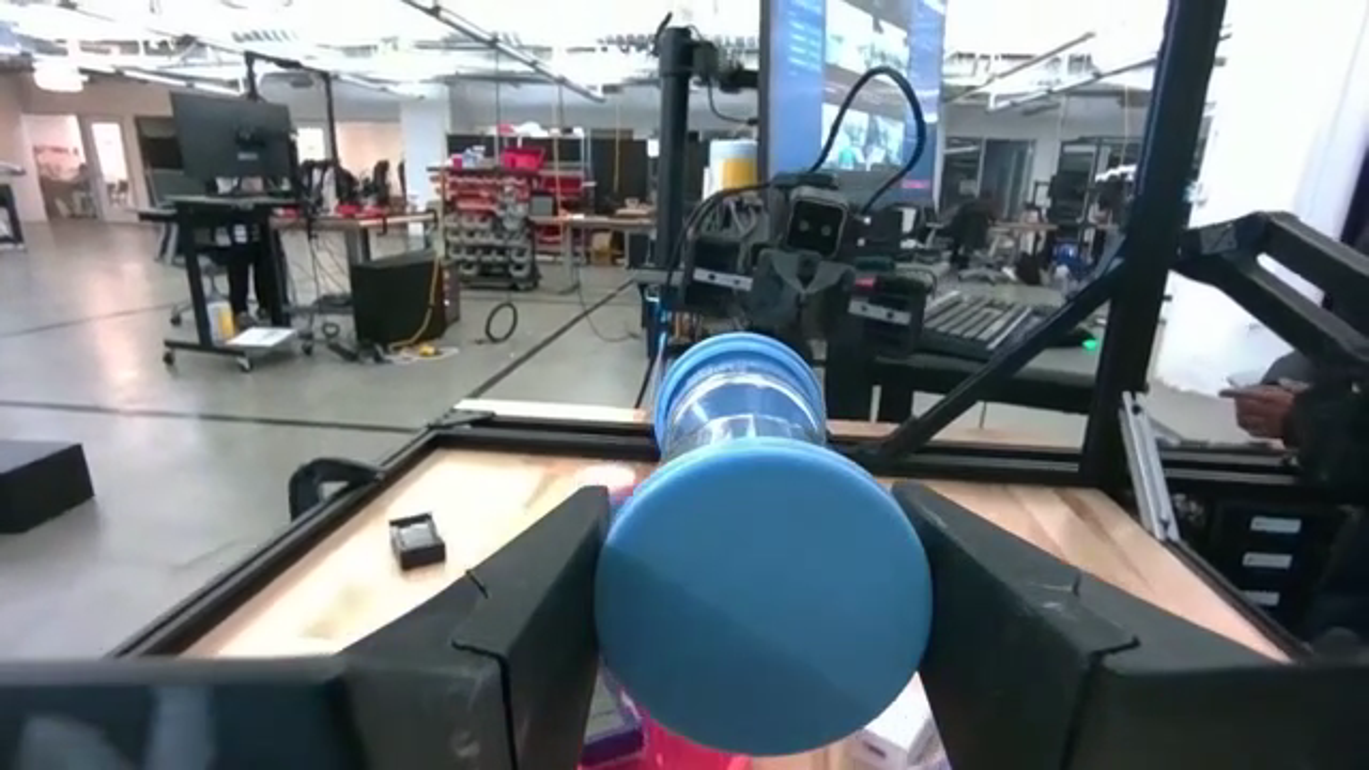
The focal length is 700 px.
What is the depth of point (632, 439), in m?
0.78
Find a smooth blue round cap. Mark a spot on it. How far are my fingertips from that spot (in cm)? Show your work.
Where the fingertips would meet: at (755, 512), depth ≈ 11.0 cm
Smooth blue round cap: at (762, 580), depth ≈ 8.2 cm
Ahead = object depth − fingertip depth = 8.2 − 11.0 = -2.8 cm
Right of the fingertips ≈ -0.2 cm
Down from the fingertips ≈ 0.3 cm
Distance = √(ahead² + right² + down²) = √((-2.8)² + (-0.2)² + 0.3²) = 2.8 cm
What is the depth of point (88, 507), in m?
2.32
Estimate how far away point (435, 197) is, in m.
5.24
